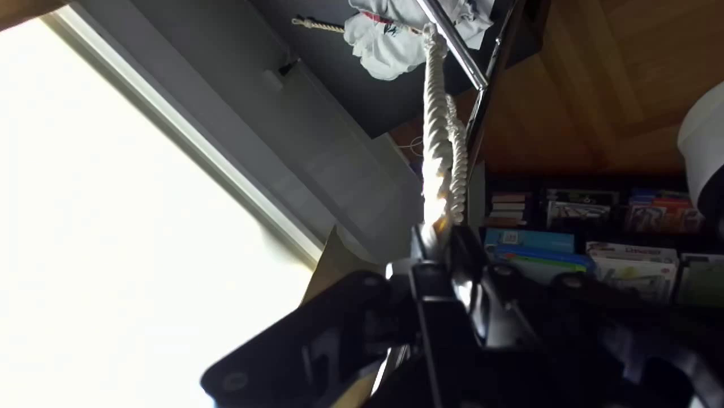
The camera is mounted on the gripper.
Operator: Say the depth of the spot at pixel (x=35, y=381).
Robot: About 76.1 centimeters
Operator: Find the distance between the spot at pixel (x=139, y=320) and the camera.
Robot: About 91.0 centimeters
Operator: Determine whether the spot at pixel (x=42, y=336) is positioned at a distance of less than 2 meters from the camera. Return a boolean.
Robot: True
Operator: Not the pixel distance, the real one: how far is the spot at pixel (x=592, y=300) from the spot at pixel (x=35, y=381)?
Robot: About 97.7 centimeters
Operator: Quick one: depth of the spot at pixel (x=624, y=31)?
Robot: About 125.3 centimeters
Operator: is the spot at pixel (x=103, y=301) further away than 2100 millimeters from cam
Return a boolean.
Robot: False
